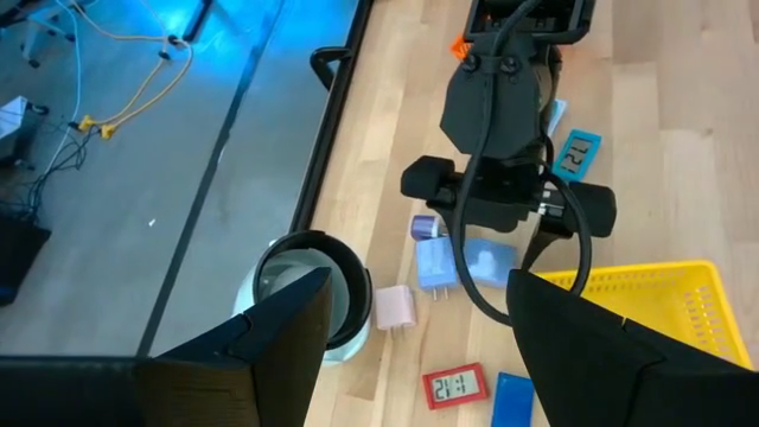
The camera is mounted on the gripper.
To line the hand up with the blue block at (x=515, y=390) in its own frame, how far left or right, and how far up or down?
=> Shift 0.118 m right and 0.230 m down.
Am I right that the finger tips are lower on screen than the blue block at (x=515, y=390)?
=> No.
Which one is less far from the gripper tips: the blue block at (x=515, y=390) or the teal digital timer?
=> The blue block is nearest.
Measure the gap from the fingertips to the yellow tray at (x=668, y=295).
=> roughly 0.378 m
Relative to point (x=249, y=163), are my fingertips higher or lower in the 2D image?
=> The fingertips are lower in the 2D image.
